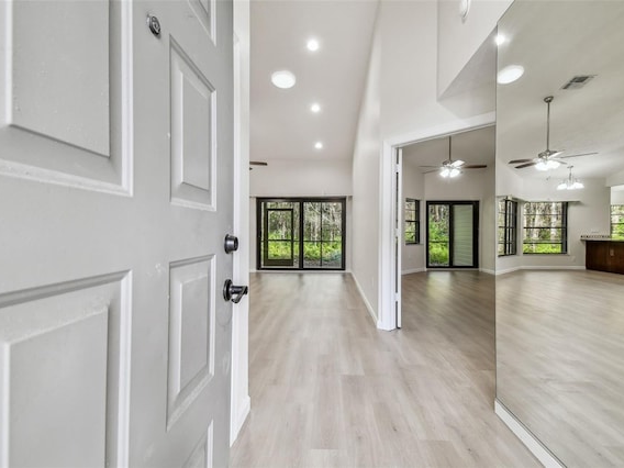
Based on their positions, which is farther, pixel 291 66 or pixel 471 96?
pixel 291 66

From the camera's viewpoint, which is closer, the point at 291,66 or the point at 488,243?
the point at 291,66

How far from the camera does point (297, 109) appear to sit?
18.2ft

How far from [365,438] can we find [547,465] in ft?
2.88

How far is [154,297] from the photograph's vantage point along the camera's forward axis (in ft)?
1.80

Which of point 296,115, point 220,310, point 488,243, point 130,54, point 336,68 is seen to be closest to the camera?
point 130,54

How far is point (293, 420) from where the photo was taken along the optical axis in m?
1.64

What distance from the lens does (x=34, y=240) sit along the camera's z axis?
1.07 feet

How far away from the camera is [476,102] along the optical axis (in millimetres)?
2512

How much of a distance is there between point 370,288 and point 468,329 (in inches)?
50.1

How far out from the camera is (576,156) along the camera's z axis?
1.52 meters

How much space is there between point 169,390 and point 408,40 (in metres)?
3.65

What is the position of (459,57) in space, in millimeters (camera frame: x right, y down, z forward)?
(1225, -1455, 2226)

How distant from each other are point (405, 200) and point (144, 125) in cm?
765

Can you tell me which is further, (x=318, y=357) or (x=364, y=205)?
(x=364, y=205)

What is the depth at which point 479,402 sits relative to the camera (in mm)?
1774

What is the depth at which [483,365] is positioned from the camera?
2.25m

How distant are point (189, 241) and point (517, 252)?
2.51 m

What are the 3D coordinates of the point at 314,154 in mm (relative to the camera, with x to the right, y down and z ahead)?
(96, -2132, 7352)

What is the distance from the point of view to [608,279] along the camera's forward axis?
155cm

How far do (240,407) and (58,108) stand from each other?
168 cm

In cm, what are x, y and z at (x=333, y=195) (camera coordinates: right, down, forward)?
(61, -107, 754)

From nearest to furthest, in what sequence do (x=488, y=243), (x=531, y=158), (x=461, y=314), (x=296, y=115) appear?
(x=531, y=158), (x=461, y=314), (x=296, y=115), (x=488, y=243)
